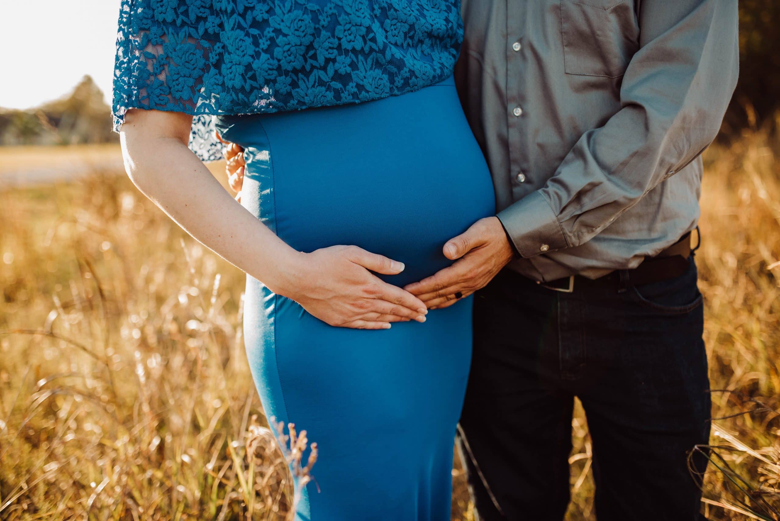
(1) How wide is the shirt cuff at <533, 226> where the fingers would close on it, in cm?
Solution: I'd put it at 7.6 cm.
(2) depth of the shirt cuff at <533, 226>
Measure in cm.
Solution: Roughly 76.0 cm.
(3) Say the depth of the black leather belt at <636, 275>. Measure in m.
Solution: Somewhere near 0.817 m.
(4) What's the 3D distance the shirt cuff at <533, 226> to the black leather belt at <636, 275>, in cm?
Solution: About 17.1 cm.
